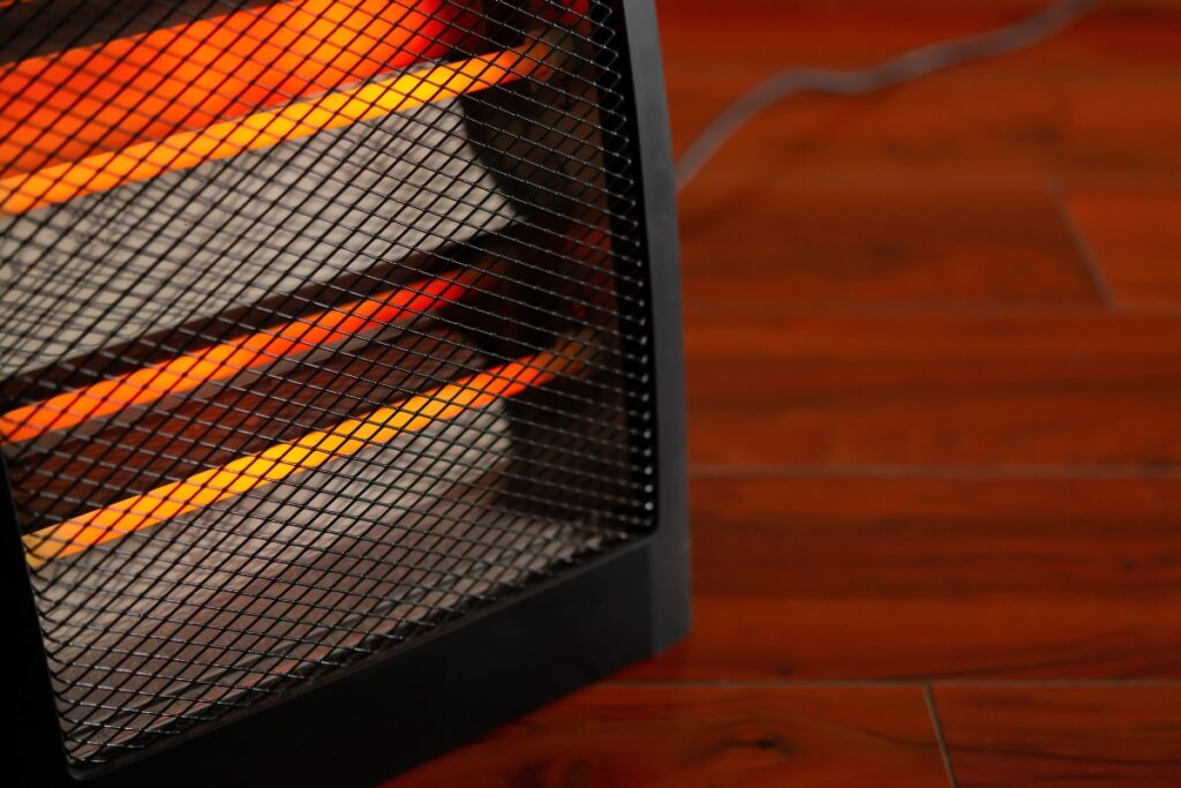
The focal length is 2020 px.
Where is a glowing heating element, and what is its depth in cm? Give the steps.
Pixel: (298, 456)
Edge pixels: (29, 550), (581, 347)
Span in pixels = √((581 − 29)² + (550 − 347)²) = 588 px
True span ≈ 20.0 cm
Depth = focal length × true span ÷ span in pixels = 2020 × 20.0 ÷ 588 = 68.7 cm
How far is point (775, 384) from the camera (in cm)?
90.6
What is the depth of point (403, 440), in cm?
70.6
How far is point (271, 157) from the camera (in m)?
0.66
